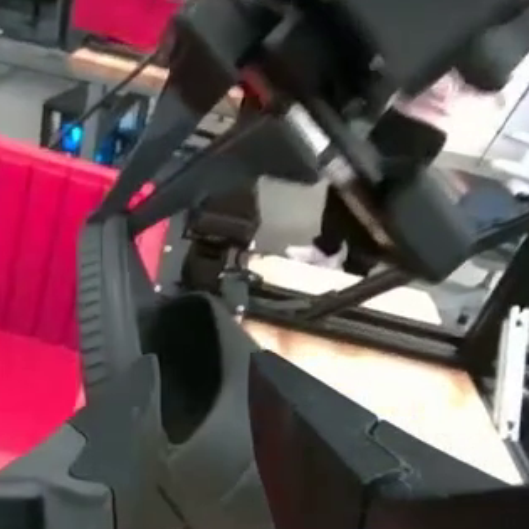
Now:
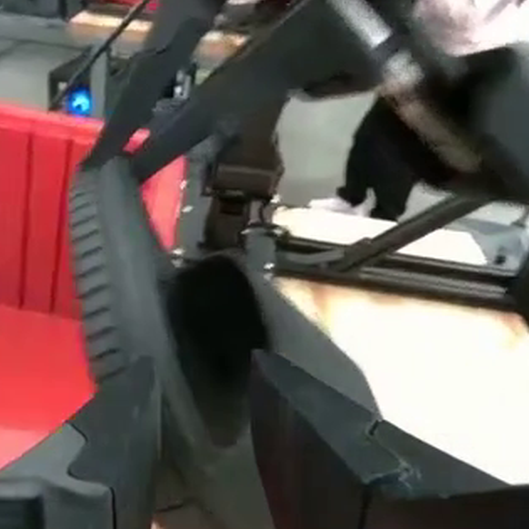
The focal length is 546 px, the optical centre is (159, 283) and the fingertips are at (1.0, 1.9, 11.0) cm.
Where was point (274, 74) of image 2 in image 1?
[245, 164]
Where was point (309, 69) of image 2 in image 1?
[271, 164]
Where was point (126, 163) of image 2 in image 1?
[125, 218]
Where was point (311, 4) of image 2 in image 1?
[271, 119]
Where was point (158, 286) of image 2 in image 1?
[138, 318]
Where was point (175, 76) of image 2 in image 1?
[171, 153]
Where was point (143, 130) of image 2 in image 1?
[141, 194]
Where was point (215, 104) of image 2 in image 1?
[199, 180]
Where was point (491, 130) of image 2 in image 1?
[399, 224]
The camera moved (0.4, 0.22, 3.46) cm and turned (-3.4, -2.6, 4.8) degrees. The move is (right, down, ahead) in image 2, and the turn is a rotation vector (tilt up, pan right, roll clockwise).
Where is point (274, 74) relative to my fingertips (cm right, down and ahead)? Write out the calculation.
Same point in image 1: (245, 164)
Lens distortion: small
Corrected for the turn = (245, 164) rotated by (3.4, 2.6, -4.8) degrees = (260, 120)
Parallax in y = 120 - 74 = 46 px
Pixels from centre = 120 - 283 = -163 px
Depth = (focal length * move down - pixels from centre * move ahead) / parallax = (546 * 0.22 - (-163) * 3.46) / 46 = (120.12 - (-563.98)) / 46 = 684.1 / 46 = 14.9 cm
Right of the camera = (x - centre x) * depth / focal length = (274 - 159) * 14.9 / 546 = 3.1 cm
Down from the camera = (y - centre y) * depth / focal length = (74 - 283) * 14.9 / 546 = -5.7 cm
Offset = (right, down, depth) - fingertips = (3.1, -5.7, 14.9) - (1.0, 1.9, 11.0) = (2.1, -7.6, 3.9) cm
Between the fingers? no
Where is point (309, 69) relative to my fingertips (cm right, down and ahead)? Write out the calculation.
Same point in image 1: (271, 164)
Lens distortion: small
Corrected for the turn = (271, 164) rotated by (3.4, 2.6, -4.8) degrees = (287, 118)
Parallax in y = 118 - 69 = 49 px
Pixels from centre = 118 - 283 = -165 px
Depth = (focal length * move down - pixels from centre * move ahead) / parallax = (546 * 0.22 - (-165) * 3.46) / 49 = (120.12 - (-570.9)) / 49 = 691.02 / 49 = 14.1 cm
Right of the camera = (x - centre x) * depth / focal length = (309 - 159) * 14.1 / 546 = 3.9 cm
Down from the camera = (y - centre y) * depth / focal length = (69 - 283) * 14.1 / 546 = -5.5 cm
Offset = (right, down, depth) - fingertips = (3.9, -5.5, 14.1) - (1.0, 1.9, 11.0) = (2.9, -7.4, 3.1) cm
Between the fingers? no
